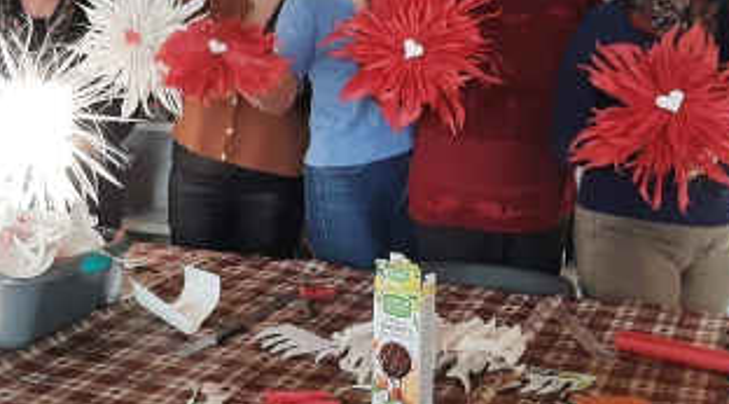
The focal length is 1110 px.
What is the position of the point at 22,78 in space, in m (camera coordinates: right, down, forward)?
(-0.64, -0.23, 2.00)

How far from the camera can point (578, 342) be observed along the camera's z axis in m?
1.90

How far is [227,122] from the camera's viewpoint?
8.97ft

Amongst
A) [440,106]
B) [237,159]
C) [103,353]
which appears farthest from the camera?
[237,159]

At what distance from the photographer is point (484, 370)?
177 centimetres

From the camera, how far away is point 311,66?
260cm

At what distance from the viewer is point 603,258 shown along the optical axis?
229 centimetres

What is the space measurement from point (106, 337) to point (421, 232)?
848 millimetres

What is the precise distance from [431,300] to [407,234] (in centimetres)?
109

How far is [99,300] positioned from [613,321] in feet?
3.00

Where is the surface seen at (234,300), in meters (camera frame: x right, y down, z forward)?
(-0.24, 0.18, 2.07)

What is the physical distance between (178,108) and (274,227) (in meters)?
0.83

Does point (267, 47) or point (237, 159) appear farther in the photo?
point (237, 159)

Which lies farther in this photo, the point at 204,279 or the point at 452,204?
the point at 452,204

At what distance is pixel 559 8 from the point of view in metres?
2.39

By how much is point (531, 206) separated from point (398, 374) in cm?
91

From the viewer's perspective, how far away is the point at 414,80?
2140mm

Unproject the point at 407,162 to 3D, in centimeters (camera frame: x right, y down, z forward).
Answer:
(10, -10, 265)

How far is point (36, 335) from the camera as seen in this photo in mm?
1818

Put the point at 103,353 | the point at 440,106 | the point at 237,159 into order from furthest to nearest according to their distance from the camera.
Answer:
the point at 237,159 → the point at 440,106 → the point at 103,353

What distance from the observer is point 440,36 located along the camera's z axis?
2114mm

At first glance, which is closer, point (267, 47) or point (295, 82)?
point (267, 47)

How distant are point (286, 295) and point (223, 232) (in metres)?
0.77
